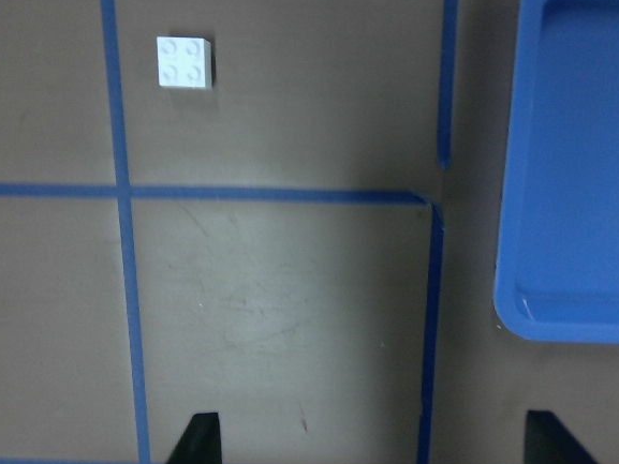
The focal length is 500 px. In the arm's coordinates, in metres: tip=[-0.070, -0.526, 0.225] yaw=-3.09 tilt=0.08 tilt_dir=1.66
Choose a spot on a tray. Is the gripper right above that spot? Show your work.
Tray: at (592, 194)
Where the gripper would land: (353, 254)
Error right in the image ~ 0.182 m
Error up in the image ~ 0.043 m
Image right, in the arm's axes = (cos(yaw), sin(yaw)) = (cos(-3.09), sin(-3.09)) = (-0.999, -0.052)
Image up, in the arm's axes = (-sin(yaw), cos(yaw)) = (0.052, -0.999)
Move = error right * image right + error up * image up = 0.182 * (-0.999, -0.052) + 0.043 * (0.052, -0.999) = (-0.180, -0.052) m
New position = tip + move = (-0.070, -0.526) + (-0.180, -0.052) = (-0.250, -0.578) m
Length of the move = sqrt((-0.180)**2 + (-0.052)**2) = 0.187 m
Lined up (within 0.02 m)? 0.187 >= 0.02, so no
